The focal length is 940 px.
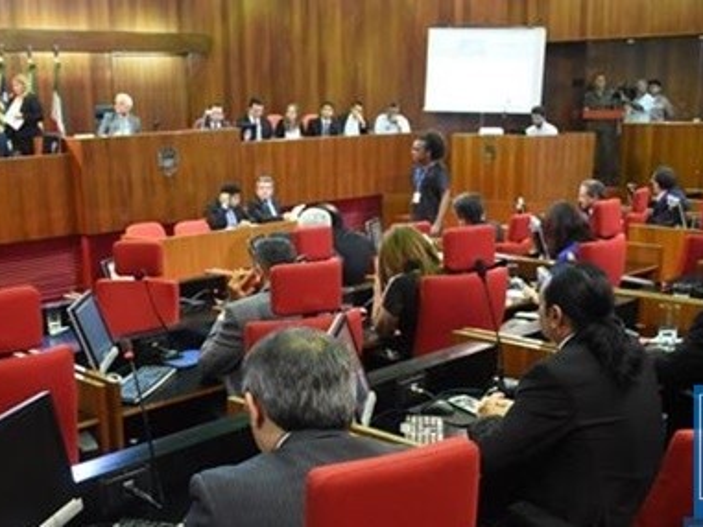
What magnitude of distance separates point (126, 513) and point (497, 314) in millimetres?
2565

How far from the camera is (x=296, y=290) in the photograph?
12.1ft

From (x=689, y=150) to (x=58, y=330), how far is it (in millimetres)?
9522

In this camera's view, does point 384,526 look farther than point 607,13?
No

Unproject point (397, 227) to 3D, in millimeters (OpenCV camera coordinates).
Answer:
(215, -170, 4495)

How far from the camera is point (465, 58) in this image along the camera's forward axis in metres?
12.1

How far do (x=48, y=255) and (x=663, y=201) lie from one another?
5.14m

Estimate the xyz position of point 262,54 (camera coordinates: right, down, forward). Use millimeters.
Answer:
(-1113, -2631, 11783)

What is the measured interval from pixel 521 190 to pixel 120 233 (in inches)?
173

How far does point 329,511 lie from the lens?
4.87ft

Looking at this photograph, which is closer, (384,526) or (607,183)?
(384,526)

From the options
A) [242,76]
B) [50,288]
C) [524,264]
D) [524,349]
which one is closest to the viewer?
[524,349]

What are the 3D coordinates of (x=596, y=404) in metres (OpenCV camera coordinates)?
(0.61, 0.35, 2.42)

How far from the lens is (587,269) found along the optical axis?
2.63 m

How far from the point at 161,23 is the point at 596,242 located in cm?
738

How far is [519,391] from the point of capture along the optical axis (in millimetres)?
2501

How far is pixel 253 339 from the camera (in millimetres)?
3361

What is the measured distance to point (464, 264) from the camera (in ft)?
15.4

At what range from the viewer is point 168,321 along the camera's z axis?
4741mm

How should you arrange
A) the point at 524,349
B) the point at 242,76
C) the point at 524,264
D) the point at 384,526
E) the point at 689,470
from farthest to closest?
the point at 242,76 → the point at 524,264 → the point at 524,349 → the point at 689,470 → the point at 384,526

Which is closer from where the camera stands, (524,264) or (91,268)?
(524,264)

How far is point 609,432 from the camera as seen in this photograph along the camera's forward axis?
95.6 inches

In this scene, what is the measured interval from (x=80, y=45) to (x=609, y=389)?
914 centimetres
